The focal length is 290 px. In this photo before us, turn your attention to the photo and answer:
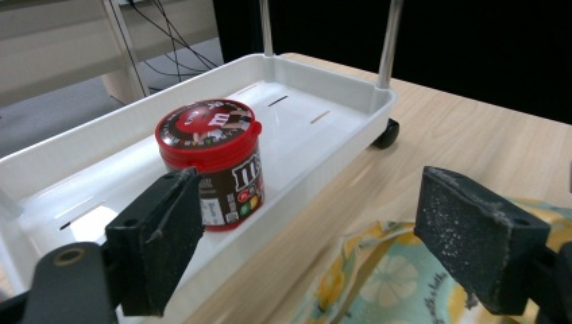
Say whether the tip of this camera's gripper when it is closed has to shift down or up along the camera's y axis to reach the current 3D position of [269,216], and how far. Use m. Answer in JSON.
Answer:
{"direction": "down", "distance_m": 0.029}

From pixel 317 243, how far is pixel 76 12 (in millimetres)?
1409

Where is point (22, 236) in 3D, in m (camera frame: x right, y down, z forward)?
(-0.191, 0.054, 0.210)

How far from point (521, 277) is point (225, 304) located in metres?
0.20

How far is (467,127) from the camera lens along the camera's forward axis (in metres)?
0.36

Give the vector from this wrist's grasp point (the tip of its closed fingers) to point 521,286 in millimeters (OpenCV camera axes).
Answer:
(44, 21, -47)

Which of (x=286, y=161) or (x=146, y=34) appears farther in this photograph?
(x=146, y=34)

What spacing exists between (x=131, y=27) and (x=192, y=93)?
125.6cm

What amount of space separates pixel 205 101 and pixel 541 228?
0.616 feet

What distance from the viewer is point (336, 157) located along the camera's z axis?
0.24 meters

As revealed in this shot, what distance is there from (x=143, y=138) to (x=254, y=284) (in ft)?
0.61

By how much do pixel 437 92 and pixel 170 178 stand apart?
17.67 inches

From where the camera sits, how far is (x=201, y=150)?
165 millimetres

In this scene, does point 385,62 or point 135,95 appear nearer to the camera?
point 385,62

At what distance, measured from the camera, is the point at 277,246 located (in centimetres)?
25.7

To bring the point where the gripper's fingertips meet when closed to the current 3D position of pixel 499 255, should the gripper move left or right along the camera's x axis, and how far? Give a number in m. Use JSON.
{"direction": "right", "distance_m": 0.040}

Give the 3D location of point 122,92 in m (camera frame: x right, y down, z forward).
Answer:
(-0.893, -0.380, 1.584)

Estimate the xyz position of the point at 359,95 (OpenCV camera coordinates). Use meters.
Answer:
(0.079, -0.073, 0.318)

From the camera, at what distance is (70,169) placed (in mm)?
263

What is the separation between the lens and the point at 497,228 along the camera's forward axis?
2.64 inches

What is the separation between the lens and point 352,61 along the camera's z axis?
45.43 inches

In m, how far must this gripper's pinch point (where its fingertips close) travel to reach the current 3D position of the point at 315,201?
0.18

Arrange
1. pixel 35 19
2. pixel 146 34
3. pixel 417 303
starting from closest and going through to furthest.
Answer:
pixel 417 303, pixel 35 19, pixel 146 34

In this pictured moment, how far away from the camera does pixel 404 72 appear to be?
1030mm

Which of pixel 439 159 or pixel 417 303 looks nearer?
pixel 417 303

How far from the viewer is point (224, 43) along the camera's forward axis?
132.2 cm

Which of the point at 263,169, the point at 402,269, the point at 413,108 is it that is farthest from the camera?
the point at 413,108
